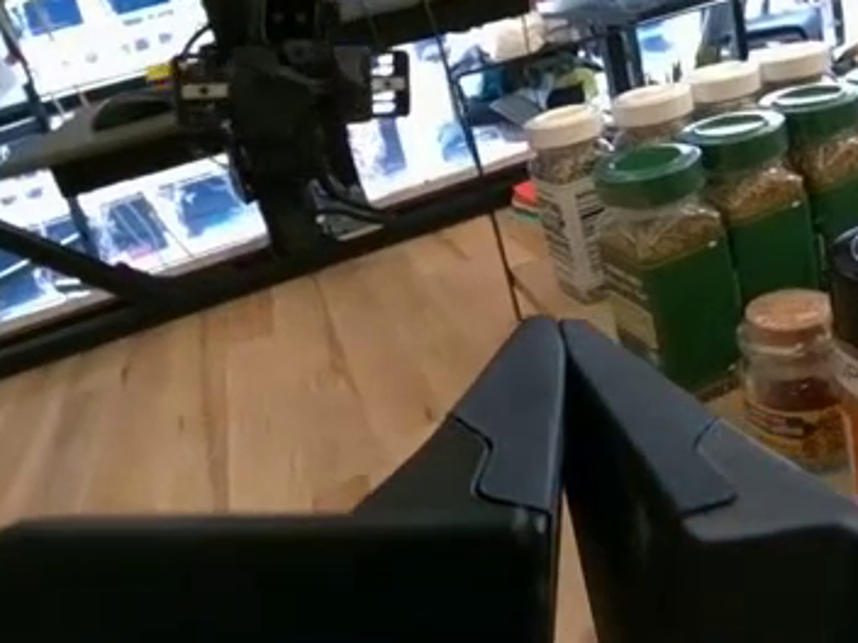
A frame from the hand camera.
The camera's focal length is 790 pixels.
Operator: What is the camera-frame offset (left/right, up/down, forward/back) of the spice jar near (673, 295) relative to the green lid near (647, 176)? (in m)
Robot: 0.013 m right / 0.048 m down / 0.008 m forward
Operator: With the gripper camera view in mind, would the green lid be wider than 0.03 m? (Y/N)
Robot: Y
